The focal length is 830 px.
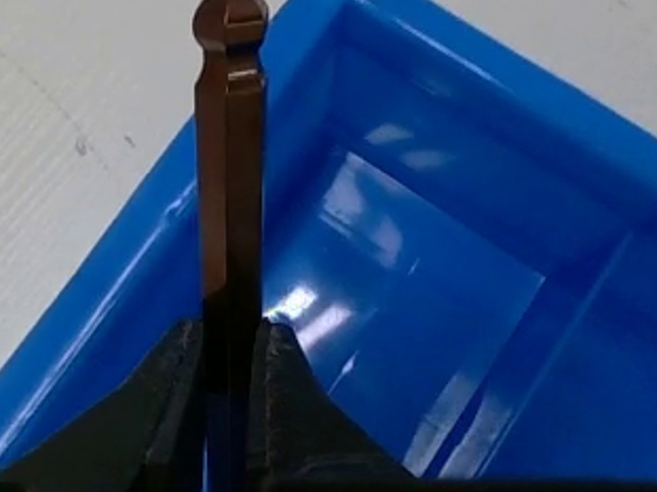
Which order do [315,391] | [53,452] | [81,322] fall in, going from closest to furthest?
[53,452], [315,391], [81,322]

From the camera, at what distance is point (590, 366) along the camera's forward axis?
0.805 ft

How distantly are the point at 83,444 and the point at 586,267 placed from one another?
17.2 cm

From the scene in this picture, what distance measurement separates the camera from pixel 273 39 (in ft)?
0.584

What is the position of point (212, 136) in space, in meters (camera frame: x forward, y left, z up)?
(0.129, 0.018, 0.017)

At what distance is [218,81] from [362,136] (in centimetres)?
12.0

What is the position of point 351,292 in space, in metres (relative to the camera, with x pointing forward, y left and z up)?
(0.244, -0.006, -0.014)

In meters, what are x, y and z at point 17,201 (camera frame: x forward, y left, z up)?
(0.247, 0.095, 0.014)

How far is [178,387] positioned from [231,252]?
3.5 cm

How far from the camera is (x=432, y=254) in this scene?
249 mm

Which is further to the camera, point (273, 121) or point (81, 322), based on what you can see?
point (273, 121)

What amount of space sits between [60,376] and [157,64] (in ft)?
0.435

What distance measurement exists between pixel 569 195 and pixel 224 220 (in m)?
0.102

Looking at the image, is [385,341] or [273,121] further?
[385,341]

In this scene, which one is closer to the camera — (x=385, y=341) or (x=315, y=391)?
(x=315, y=391)

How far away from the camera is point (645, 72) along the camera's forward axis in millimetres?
272

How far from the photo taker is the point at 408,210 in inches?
9.89

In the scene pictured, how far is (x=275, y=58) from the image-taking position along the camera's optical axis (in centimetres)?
17.7

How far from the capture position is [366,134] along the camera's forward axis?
24.0 centimetres

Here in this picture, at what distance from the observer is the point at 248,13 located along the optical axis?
0.396ft

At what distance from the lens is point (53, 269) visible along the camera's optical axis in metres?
0.243

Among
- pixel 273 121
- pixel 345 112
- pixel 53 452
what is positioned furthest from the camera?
pixel 345 112

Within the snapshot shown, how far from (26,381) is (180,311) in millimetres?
54
